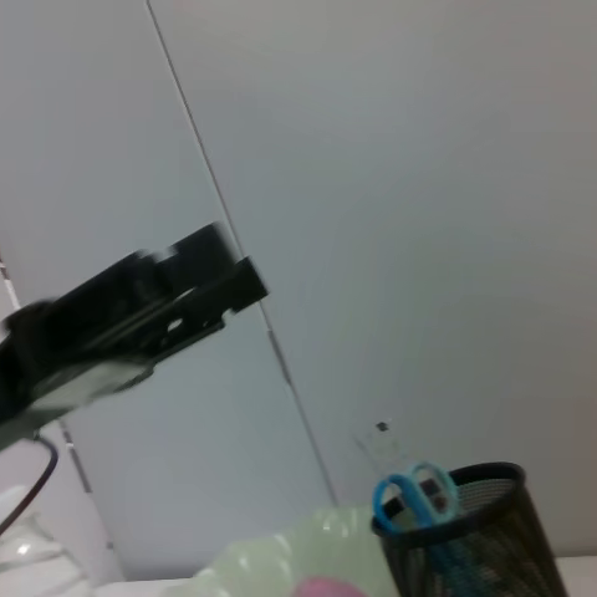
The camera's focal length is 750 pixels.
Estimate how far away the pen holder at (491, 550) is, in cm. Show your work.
Actual span ≈ 7.4 cm
Edge pixels: (392, 574), (539, 523)
Span in pixels = √((539 - 392)² + (574 - 523)²) = 156 px
Distance = focal length × actual span / span in pixels = 750 × 7.4 / 156 = 35.6 cm
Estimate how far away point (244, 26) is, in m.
0.568
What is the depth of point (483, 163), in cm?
47.7
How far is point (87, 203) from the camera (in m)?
0.760
